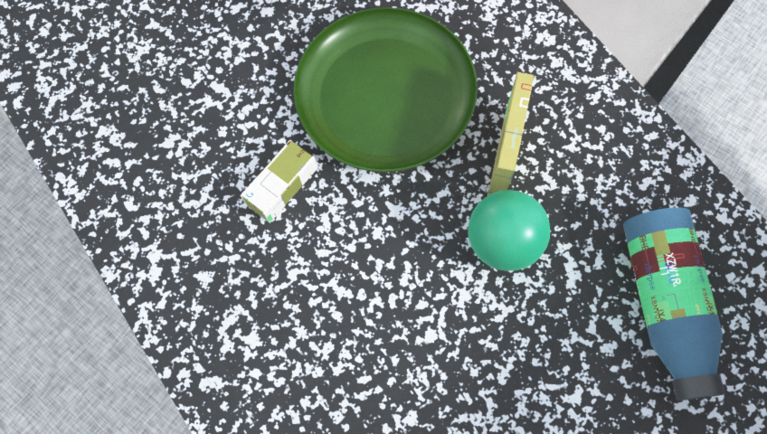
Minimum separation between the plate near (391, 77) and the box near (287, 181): 0.9 cm
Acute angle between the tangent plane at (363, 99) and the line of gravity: 90°
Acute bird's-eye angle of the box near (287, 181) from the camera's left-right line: 52°
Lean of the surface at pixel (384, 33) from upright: 65°
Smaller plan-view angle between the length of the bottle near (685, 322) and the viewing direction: 2°
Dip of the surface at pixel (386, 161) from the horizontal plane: 27°
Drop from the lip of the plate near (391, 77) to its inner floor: 1.6 cm
